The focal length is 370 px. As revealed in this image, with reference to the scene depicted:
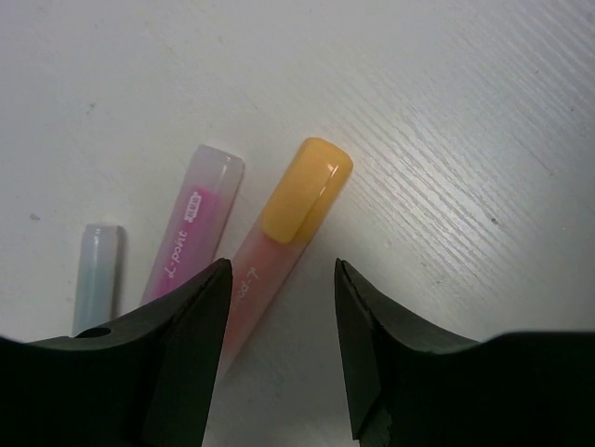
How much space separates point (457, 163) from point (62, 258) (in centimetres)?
19.2

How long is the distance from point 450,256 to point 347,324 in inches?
2.41

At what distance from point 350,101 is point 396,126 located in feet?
0.073

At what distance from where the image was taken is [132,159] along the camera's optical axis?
17.5cm

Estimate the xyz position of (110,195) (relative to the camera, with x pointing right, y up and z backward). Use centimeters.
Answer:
(-9.2, 1.7, -17.7)

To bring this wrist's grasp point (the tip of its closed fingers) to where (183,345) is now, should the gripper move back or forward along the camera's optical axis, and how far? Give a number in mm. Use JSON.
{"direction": "back", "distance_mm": 62}

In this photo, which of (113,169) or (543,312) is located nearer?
(543,312)

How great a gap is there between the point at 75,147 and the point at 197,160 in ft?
0.233

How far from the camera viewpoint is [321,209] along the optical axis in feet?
0.485

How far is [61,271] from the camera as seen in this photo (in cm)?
18.2

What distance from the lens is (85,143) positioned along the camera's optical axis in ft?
0.591

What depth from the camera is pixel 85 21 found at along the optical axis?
18.1cm

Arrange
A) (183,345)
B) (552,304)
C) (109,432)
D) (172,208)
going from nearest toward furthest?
(109,432), (183,345), (552,304), (172,208)

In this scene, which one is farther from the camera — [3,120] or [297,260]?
[3,120]

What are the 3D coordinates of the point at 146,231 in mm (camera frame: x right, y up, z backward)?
(-72, -1, -174)

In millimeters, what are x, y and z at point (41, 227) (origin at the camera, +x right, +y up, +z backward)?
(-131, 1, -184)

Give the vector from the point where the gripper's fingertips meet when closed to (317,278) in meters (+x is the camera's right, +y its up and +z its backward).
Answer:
(0.015, -0.005, -0.010)

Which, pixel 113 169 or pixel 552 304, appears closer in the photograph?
pixel 552 304

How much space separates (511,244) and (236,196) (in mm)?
118

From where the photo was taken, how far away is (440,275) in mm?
151

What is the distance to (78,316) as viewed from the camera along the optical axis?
163 mm

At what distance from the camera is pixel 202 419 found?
0.106 metres

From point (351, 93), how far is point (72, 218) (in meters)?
0.148

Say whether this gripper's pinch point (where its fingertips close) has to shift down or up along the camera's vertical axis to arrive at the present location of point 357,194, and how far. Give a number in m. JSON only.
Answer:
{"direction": "up", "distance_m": 0.031}

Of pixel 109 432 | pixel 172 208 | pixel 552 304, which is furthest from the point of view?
pixel 172 208

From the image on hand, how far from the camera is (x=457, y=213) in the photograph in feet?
0.492

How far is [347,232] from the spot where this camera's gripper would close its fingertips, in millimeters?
33
